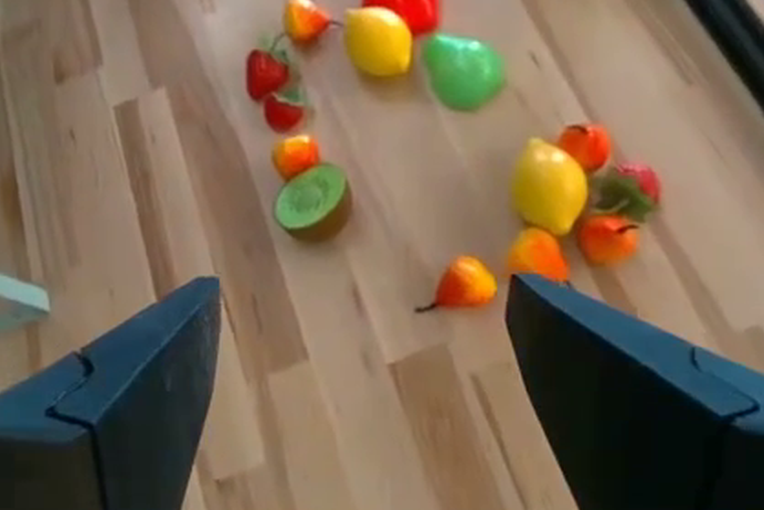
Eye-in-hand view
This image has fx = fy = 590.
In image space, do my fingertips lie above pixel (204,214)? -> No
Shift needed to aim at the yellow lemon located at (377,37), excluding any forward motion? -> 2.8 centimetres to the right, then 1.5 centimetres up
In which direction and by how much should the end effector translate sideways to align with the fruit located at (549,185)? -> 12.2 centimetres to the right
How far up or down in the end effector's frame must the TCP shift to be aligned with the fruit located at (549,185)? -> 5.9 centimetres down
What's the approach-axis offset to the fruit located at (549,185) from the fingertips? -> Approximately 22.5 centimetres
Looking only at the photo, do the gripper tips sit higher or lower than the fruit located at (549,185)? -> Lower
